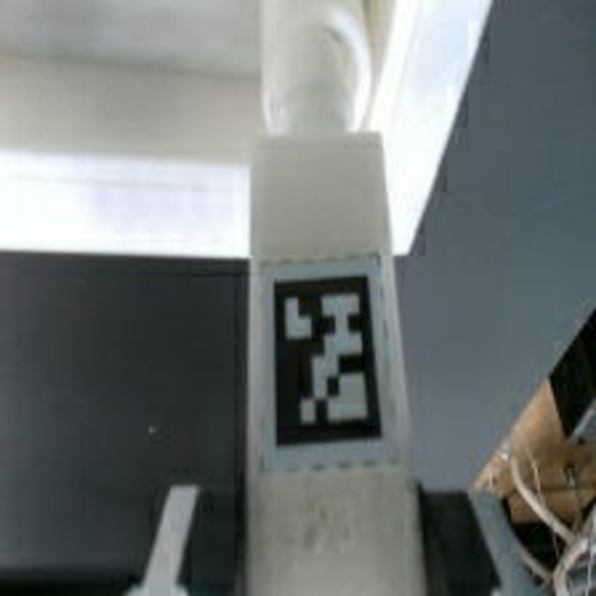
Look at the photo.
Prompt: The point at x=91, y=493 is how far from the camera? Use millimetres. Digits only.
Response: 314

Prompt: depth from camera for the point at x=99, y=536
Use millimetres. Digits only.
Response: 354

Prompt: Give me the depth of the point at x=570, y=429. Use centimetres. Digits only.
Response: 102.7

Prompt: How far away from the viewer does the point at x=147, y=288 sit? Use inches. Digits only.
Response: 8.3

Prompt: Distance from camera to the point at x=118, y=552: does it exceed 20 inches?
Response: no

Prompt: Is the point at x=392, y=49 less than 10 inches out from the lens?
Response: yes

